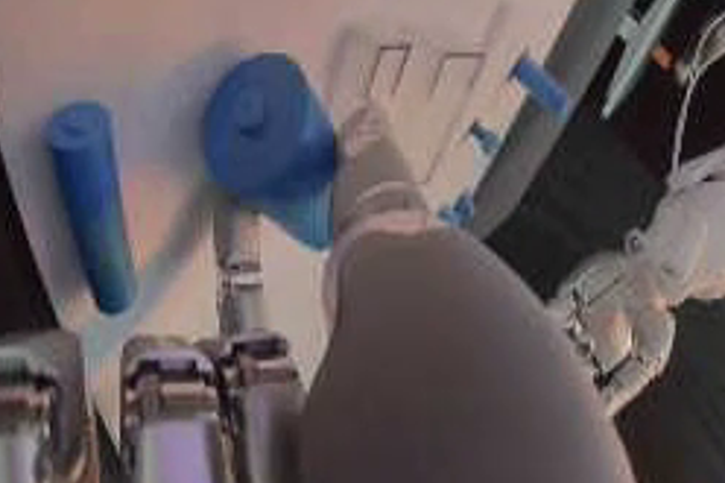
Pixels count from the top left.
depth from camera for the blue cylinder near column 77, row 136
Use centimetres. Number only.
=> 7.2
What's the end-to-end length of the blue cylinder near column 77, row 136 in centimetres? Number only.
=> 4.6
